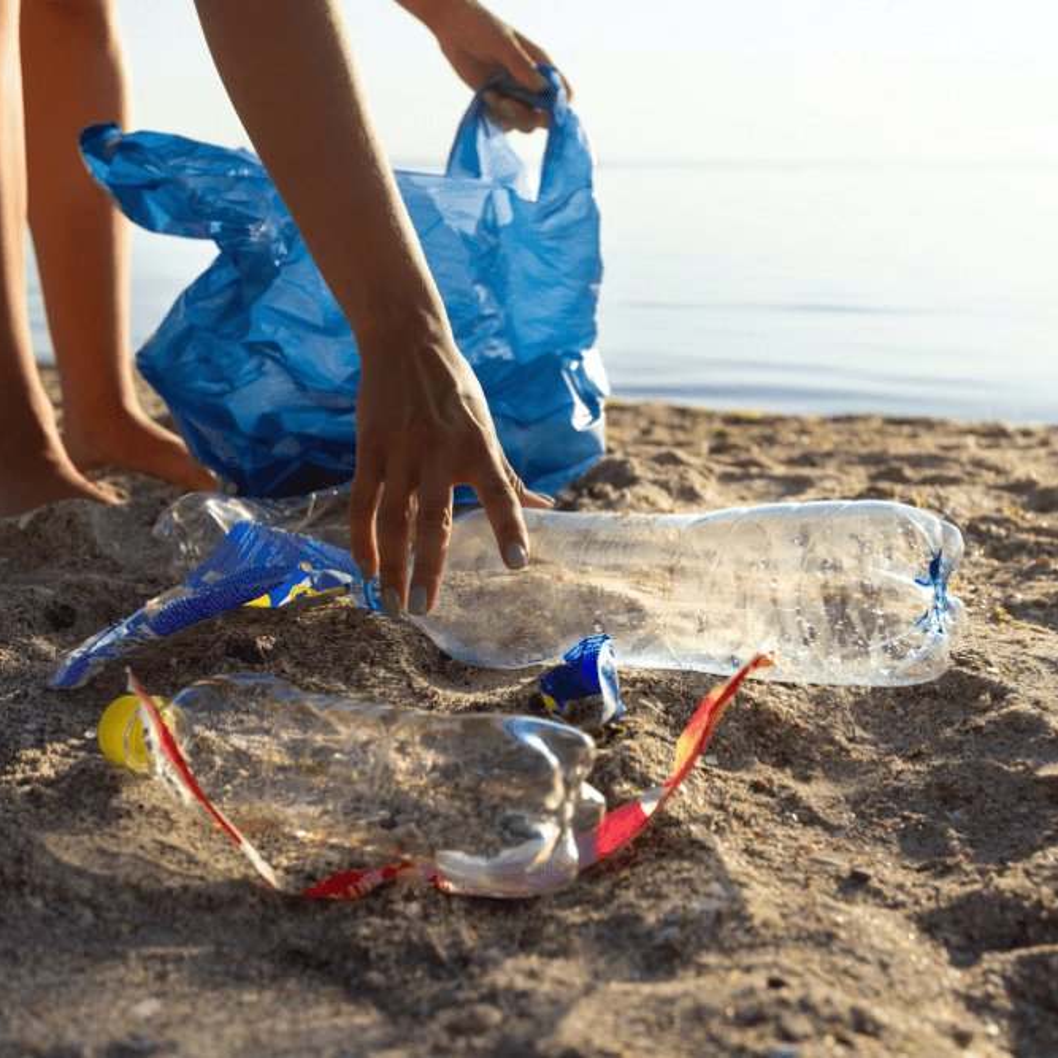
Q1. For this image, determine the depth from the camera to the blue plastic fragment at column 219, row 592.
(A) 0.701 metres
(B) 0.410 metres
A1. A

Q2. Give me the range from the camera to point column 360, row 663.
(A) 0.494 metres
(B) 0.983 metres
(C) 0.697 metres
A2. C

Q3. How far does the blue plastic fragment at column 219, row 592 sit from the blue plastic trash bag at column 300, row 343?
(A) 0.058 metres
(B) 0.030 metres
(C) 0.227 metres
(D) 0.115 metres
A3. C

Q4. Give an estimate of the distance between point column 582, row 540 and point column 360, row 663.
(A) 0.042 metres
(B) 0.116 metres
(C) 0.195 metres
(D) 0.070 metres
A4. C

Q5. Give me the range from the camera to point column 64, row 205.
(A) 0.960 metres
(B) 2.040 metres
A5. A

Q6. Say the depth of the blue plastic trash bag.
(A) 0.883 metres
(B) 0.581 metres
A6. A

